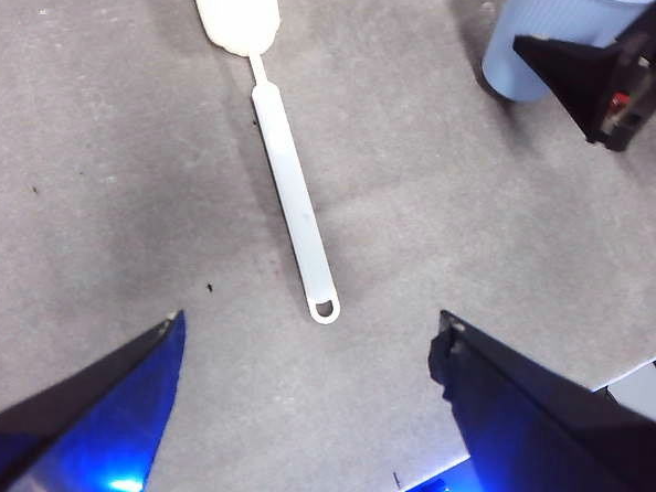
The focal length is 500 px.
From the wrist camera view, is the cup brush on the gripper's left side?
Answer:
yes
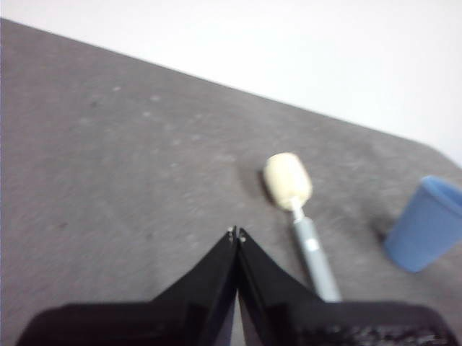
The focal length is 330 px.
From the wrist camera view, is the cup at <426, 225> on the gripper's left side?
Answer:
no
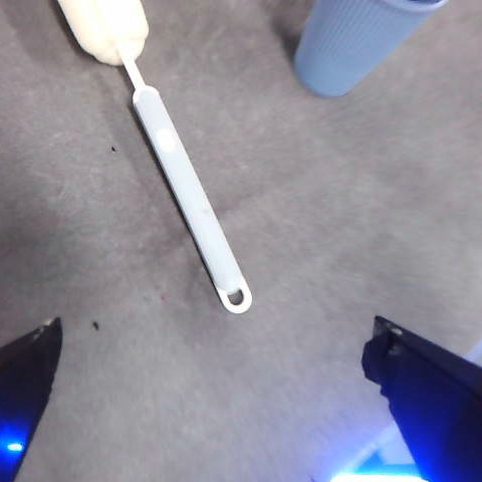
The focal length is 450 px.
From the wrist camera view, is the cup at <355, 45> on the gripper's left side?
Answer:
no
